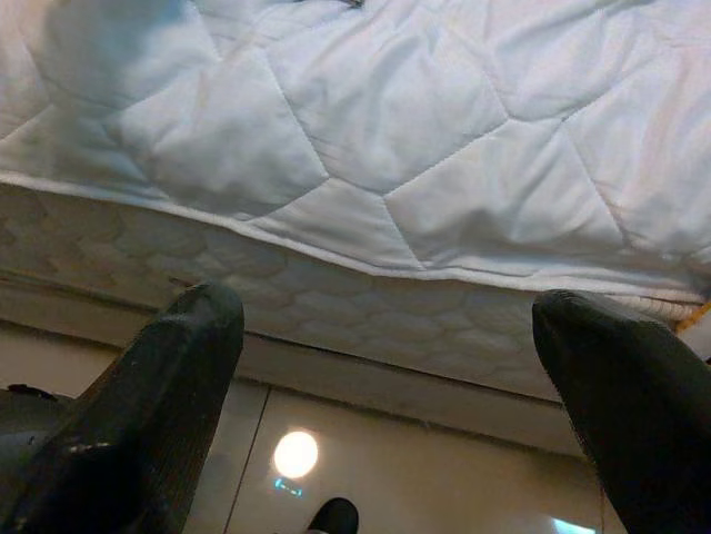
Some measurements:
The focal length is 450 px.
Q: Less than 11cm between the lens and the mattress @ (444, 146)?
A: No
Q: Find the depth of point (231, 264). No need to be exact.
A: Roughly 38cm
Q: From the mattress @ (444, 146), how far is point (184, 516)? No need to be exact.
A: Roughly 24cm
